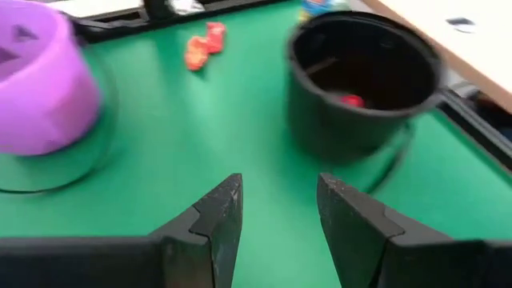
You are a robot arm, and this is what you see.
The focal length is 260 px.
To put the purple bucket at (49, 88) at the image centre by turning the camera, should the camera turn left or right? left
Which thirds line would the black bucket at (358, 55) have to cross the centre of the frame to reach: left or right? left
